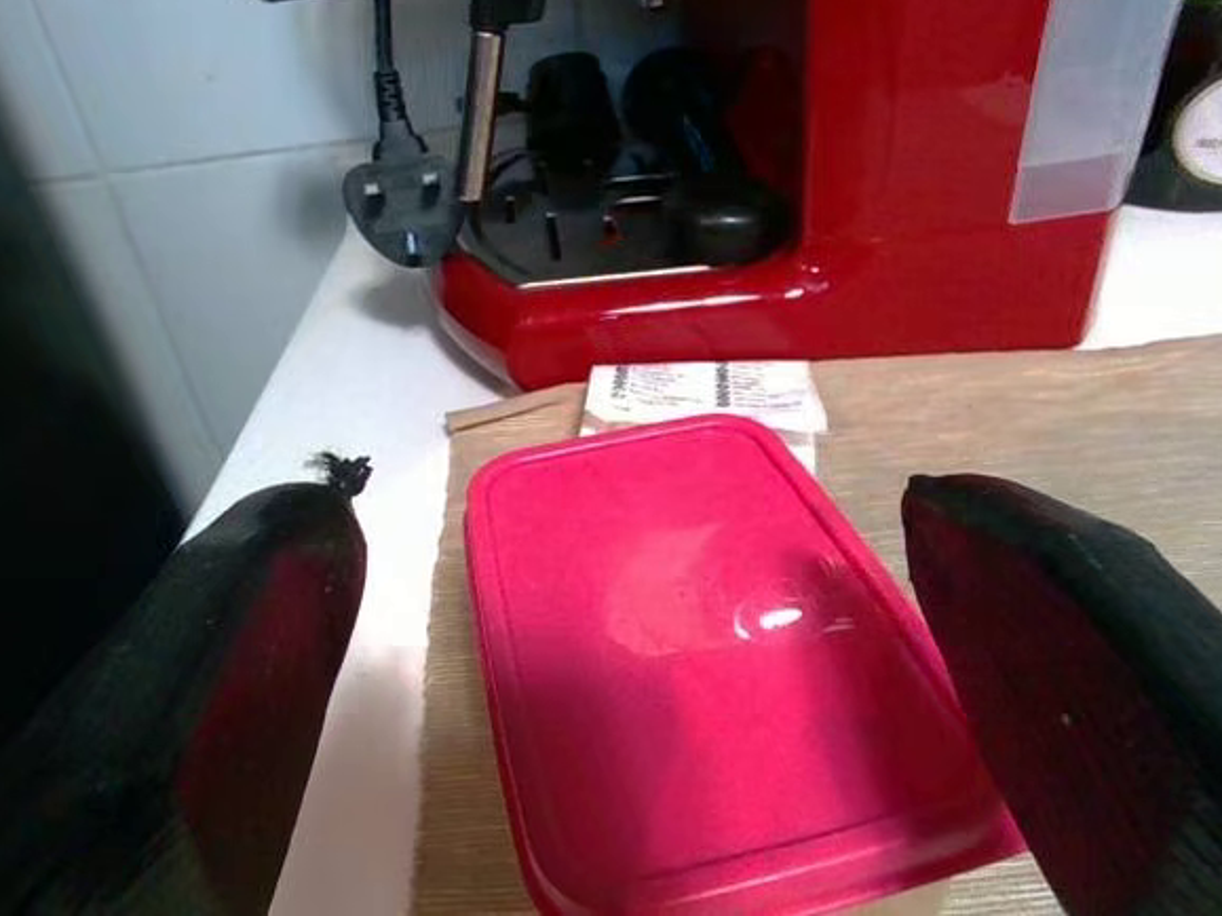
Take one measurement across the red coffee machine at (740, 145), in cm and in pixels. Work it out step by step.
Actual span: about 21.2 cm
Endpoints: (461, 145), (1136, 145)
Apparent span = 1136 - 461 = 675 px
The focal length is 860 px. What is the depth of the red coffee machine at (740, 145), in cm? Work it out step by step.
Depth = focal length * actual span / apparent span = 860 * 21.2 / 675 = 27.0 cm
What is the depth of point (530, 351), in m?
0.292
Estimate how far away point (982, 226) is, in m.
0.271
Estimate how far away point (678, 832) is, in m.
0.103
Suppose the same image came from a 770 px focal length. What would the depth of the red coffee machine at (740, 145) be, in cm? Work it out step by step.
Depth = focal length * actual span / apparent span = 770 * 21.2 / 675 = 24.2 cm
